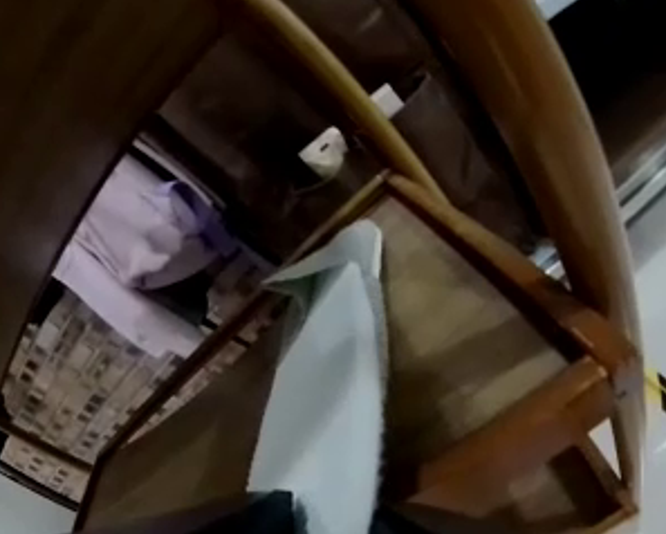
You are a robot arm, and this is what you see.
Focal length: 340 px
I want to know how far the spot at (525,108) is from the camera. ~7.4 cm.
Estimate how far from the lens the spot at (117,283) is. ~47.7 cm.
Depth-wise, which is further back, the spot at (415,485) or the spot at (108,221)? The spot at (108,221).
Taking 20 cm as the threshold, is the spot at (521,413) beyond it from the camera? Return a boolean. False
